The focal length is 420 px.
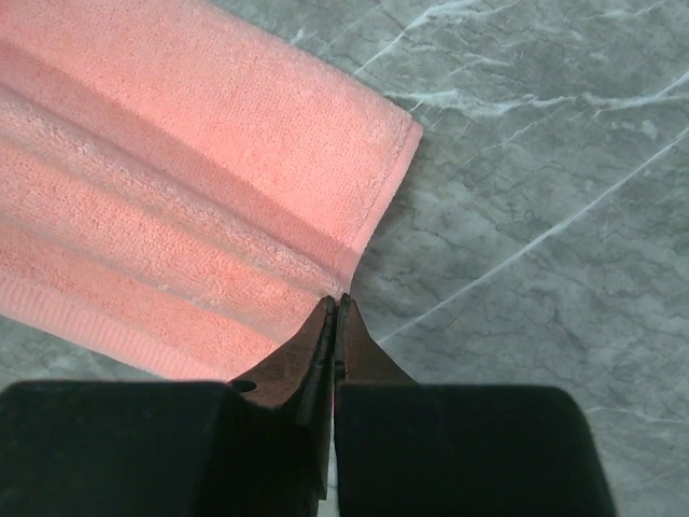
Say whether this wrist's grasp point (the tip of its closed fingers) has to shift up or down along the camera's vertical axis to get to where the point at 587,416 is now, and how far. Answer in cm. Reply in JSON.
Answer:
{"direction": "down", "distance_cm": 6.2}

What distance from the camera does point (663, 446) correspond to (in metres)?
0.218

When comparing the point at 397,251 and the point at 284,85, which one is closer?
the point at 284,85

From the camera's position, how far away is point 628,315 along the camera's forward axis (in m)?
0.200

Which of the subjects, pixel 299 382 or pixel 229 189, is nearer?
pixel 299 382

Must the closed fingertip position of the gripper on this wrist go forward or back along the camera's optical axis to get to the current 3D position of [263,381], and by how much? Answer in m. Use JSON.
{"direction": "back", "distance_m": 0.073}

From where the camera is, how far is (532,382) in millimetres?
206

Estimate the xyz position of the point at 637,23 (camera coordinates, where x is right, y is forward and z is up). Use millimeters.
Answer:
(117, 172, 96)

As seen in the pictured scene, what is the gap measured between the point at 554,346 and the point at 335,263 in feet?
0.374

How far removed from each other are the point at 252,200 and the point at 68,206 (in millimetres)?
71

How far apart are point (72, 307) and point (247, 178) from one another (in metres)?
0.099

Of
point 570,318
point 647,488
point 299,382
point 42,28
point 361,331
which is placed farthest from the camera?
point 647,488

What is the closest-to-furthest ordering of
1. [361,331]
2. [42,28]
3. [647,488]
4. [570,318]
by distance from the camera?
[361,331] → [42,28] → [570,318] → [647,488]

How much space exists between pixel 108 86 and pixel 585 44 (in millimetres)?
192

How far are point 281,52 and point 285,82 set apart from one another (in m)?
0.012

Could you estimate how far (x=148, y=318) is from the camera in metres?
0.188

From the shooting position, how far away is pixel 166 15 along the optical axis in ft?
0.521

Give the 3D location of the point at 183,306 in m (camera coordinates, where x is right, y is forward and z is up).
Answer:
(-0.074, 0.185, -0.022)

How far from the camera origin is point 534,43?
6.77 inches

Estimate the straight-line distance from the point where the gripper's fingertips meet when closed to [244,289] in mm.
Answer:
51

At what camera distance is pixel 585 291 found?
0.197 m

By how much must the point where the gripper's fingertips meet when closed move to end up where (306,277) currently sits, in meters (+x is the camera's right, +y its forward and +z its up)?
(-0.014, 0.024, 0.010)

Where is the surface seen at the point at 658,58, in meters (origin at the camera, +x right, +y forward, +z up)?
(0.128, 0.175, 0.083)

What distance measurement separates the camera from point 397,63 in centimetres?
17.1

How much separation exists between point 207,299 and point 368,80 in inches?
4.51

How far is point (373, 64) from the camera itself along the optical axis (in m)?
0.171

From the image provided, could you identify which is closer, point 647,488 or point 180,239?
point 180,239
